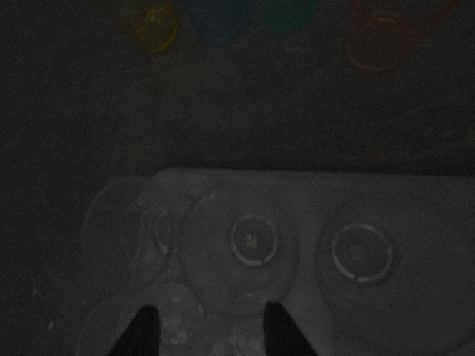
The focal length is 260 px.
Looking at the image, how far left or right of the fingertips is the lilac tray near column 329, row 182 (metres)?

0.114 m to the right

